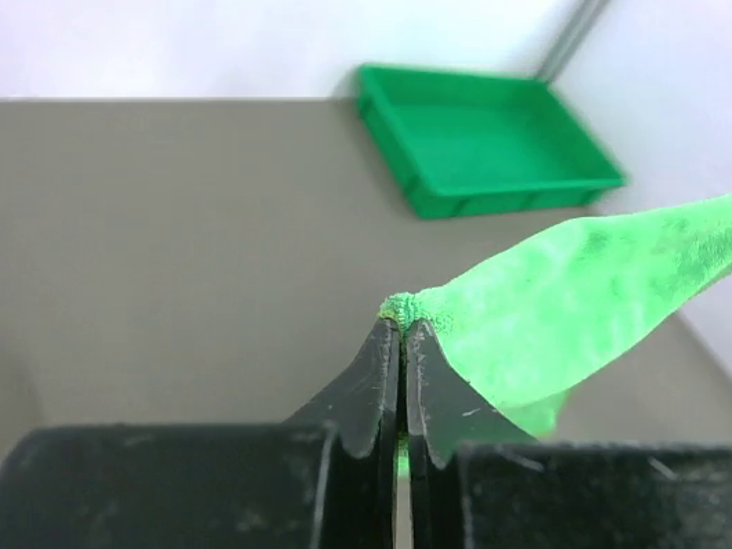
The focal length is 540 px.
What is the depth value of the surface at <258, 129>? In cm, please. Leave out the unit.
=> 67.6
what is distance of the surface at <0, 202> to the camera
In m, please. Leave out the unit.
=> 0.502
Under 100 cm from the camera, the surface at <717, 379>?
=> yes
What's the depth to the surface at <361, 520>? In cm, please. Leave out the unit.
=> 5.4
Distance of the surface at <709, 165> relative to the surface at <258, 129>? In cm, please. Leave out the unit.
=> 61.4
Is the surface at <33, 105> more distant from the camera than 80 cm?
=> no
